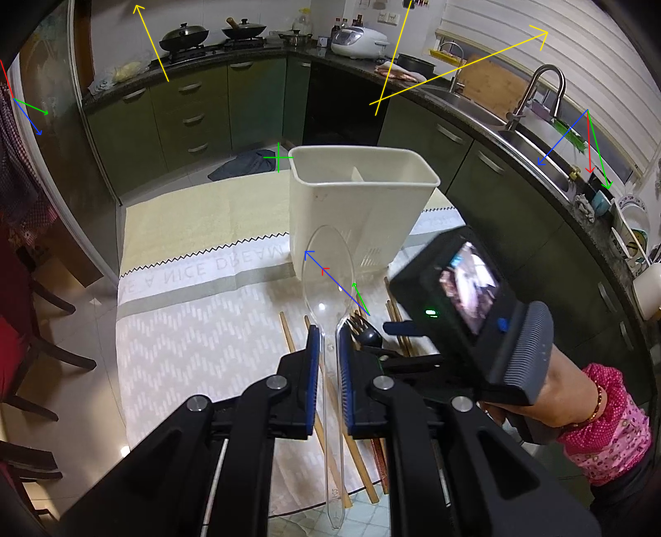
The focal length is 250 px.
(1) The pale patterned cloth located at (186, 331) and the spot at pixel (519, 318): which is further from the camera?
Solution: the pale patterned cloth located at (186, 331)
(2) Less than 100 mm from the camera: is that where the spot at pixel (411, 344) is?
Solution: no
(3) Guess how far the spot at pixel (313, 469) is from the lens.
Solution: 205 mm
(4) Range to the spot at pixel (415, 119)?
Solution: 823 mm
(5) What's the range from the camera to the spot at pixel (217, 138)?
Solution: 1420 mm
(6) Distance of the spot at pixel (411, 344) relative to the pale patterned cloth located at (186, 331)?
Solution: 277 mm
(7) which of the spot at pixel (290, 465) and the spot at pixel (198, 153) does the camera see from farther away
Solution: the spot at pixel (198, 153)
